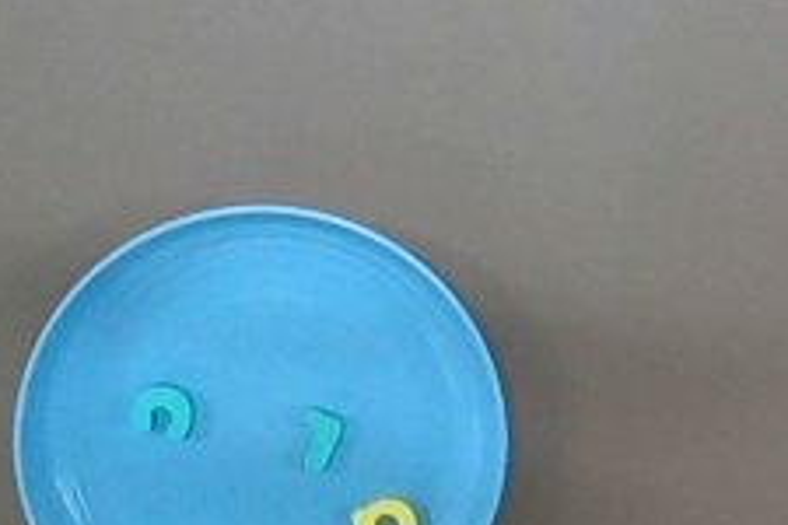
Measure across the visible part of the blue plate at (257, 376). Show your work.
True span ≈ 19.8 cm
Opposite edges: (15, 442), (506, 442)
Apparent span = 506 - 15 = 491 px
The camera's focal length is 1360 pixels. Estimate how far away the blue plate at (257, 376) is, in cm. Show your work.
Distance from the camera = focal length * true span / apparent span = 1360 * 19.8 / 491 = 54.8 cm
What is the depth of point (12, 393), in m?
0.566
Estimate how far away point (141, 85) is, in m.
0.559
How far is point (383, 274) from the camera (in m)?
0.566
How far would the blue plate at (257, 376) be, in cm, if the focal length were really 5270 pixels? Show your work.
Distance from the camera = focal length * true span / apparent span = 5270 * 19.8 / 491 = 212.5 cm
